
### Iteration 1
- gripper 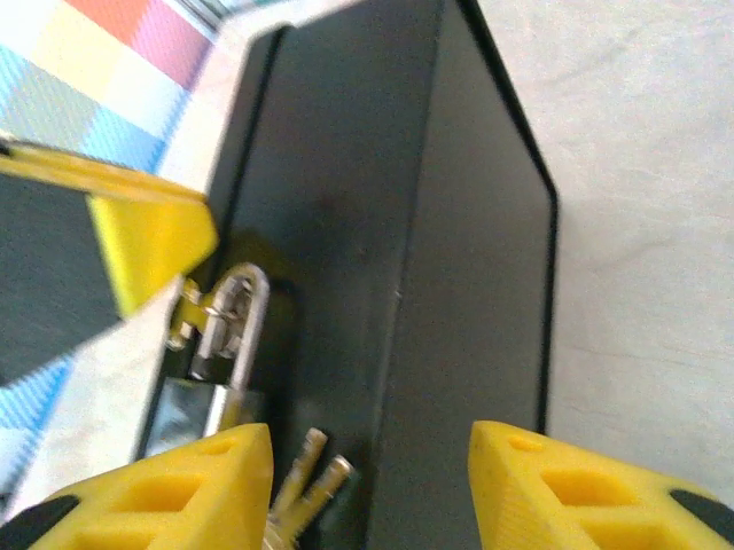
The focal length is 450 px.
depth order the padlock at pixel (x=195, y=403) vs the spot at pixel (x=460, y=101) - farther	the spot at pixel (x=460, y=101)
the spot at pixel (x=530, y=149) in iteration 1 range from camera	8 inches

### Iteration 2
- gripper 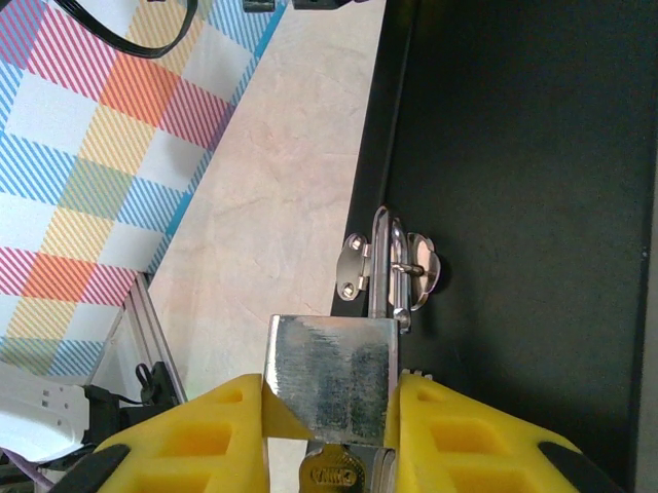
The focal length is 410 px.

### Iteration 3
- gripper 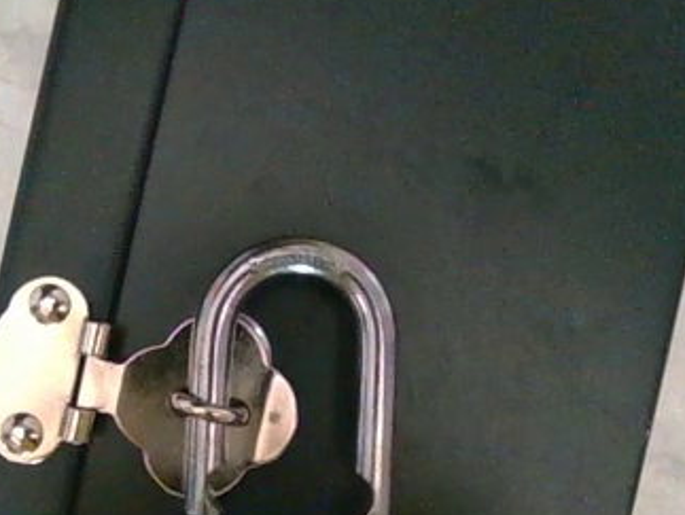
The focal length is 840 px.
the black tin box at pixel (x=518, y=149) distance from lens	5 inches

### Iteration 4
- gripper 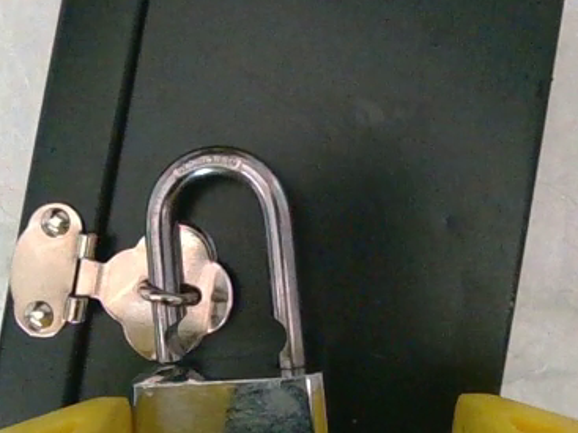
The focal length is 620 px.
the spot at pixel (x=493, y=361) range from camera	4 inches
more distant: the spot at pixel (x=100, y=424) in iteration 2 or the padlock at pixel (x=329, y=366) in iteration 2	the spot at pixel (x=100, y=424) in iteration 2
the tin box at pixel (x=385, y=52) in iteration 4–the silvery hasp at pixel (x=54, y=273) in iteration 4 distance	3 inches
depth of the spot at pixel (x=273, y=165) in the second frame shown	20 inches
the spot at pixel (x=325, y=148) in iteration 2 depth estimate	18 inches
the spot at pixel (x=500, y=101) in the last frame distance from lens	4 inches
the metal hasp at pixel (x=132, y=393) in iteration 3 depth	4 inches
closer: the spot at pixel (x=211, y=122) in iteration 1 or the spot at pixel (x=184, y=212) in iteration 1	the spot at pixel (x=184, y=212) in iteration 1
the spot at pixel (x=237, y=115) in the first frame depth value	7 inches
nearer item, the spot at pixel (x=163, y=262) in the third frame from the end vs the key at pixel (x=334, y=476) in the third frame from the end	the key at pixel (x=334, y=476) in the third frame from the end
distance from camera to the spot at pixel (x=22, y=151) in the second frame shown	22 inches
